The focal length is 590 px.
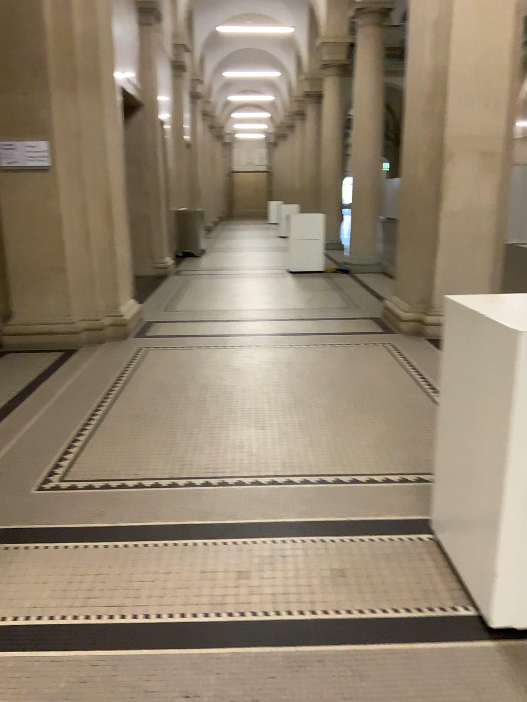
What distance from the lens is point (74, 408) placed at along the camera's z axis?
389 cm

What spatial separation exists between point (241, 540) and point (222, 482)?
50 centimetres

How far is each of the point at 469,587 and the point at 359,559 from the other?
1.36 feet

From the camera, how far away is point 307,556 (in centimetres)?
228

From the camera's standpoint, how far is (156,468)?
9.92 ft

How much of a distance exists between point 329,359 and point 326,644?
3146 mm

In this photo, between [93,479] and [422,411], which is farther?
[422,411]

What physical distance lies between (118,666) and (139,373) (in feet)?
9.83

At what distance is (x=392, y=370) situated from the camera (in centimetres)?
456

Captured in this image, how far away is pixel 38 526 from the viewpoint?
2.49m

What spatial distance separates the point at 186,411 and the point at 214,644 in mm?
2075

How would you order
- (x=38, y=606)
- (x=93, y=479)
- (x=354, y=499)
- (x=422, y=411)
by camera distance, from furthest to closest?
(x=422, y=411), (x=93, y=479), (x=354, y=499), (x=38, y=606)

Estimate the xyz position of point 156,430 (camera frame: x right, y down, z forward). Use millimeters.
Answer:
(-650, 491, 3521)

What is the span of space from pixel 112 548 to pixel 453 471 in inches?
53.7

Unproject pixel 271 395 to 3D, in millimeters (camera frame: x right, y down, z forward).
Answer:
(50, 322, 4098)

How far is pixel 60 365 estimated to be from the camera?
4879 millimetres

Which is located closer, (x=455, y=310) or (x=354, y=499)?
(x=455, y=310)

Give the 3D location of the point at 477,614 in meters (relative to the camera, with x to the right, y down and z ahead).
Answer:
(0.71, 0.89, 1.96)

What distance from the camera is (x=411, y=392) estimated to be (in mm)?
4109

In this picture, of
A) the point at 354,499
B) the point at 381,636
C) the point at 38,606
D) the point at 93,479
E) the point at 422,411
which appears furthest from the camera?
the point at 422,411

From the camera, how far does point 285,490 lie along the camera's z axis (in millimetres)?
2785

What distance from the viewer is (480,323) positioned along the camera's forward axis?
184 cm
